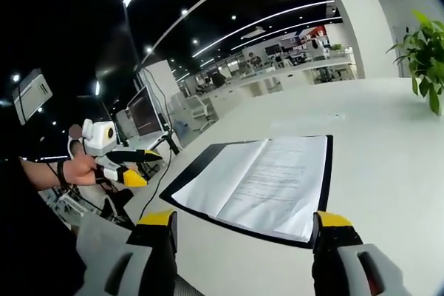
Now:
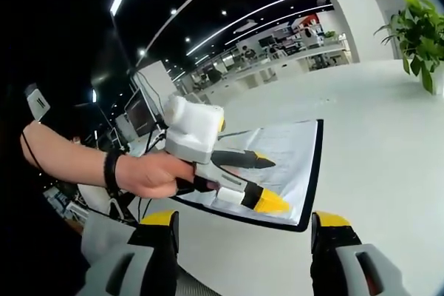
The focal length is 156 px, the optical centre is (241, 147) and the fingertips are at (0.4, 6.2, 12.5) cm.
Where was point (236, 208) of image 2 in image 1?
[244, 221]
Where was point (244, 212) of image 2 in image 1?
[253, 227]
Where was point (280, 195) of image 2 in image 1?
[292, 212]
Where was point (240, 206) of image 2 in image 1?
[249, 220]
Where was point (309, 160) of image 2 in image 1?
[320, 177]
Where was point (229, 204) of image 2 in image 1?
[236, 217]
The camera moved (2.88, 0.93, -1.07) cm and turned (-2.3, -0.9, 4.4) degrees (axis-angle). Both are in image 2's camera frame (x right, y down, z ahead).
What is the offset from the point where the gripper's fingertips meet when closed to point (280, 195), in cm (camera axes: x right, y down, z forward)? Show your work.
Same point in image 1: (292, 212)
Lens distortion: too large to triangulate
Estimated depth ≈ 24.4 cm
Right of the camera ≈ 6.5 cm
Down from the camera ≈ 8.1 cm
From the fingertips = (right, down, depth) - fingertips = (6.5, 8.1, 24.4) - (0.4, 6.2, 12.5) = (6.1, 1.9, 11.9) cm
Between the fingers? no
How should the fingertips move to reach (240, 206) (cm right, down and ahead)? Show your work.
Same point in image 1: (249, 220)
Lens distortion: small
Without the rotation = (249, 220) rotated by (2.3, 0.9, -4.4) degrees = (257, 212)
Parallax in x = 257 - 240 = 17 px
Pixels from centre = 257 - 241 = 16 px
Depth = (focal length × move right - pixels from centre × move ahead) / parallax = (156 × 2.88 - 16 × (-1.07)) / 17 = (449.28 - (-17.12)) / 17 = 466.4 / 17 = 27.4 cm
Right of the camera ≈ -0.2 cm
Down from the camera ≈ 11.0 cm
From the fingertips = (right, down, depth) - fingertips = (-0.2, 11.0, 27.4) - (0.4, 6.2, 12.5) = (-0.6, 4.8, 14.9) cm
Between the fingers? no
